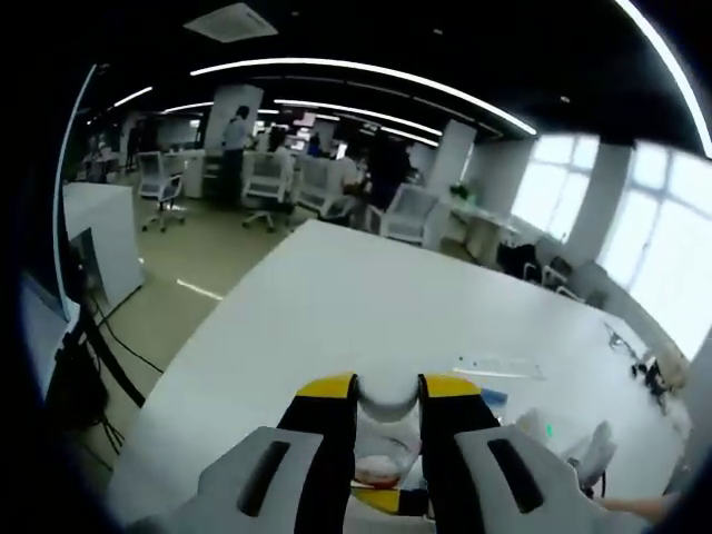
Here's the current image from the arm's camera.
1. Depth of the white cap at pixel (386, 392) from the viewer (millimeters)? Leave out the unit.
105
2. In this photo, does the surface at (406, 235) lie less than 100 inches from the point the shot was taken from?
yes
